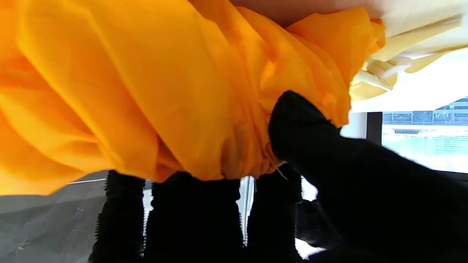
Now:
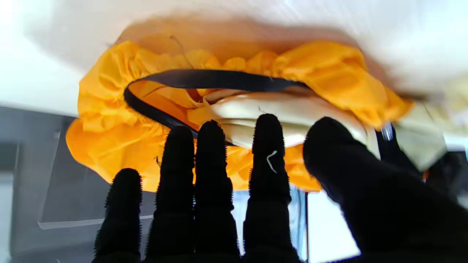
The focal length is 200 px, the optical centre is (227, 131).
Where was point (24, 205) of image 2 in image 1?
out of view
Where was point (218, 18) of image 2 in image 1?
out of view
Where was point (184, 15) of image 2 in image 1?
out of view
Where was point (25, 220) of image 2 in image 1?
out of view
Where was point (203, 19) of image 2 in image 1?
out of view
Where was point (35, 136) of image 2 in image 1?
out of view
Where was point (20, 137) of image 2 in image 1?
out of view
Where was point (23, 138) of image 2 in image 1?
out of view
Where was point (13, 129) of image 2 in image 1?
out of view
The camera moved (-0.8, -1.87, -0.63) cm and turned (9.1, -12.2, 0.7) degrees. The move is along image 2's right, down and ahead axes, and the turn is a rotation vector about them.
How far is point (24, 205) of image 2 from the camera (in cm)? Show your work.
Same point in image 1: out of view, so can't triangulate
Depth by eye ≈ 37.7 cm
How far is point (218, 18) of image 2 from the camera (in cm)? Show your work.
Same point in image 1: out of view, so can't triangulate
Depth by eye ≈ 12.8 cm
